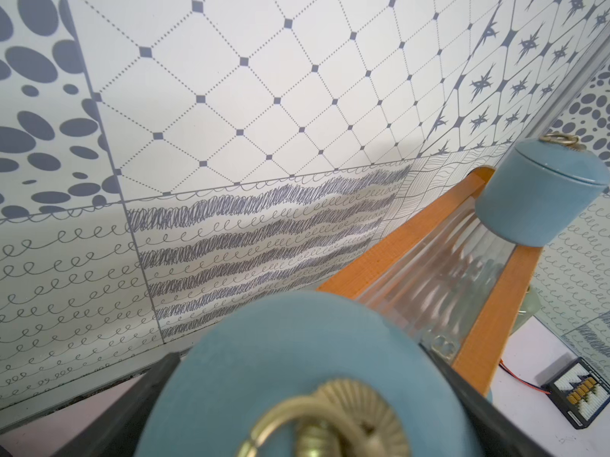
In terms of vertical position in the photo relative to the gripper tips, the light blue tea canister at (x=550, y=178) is further up.
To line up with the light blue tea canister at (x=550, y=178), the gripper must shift right.
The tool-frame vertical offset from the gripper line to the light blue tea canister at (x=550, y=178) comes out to 0.9in up.
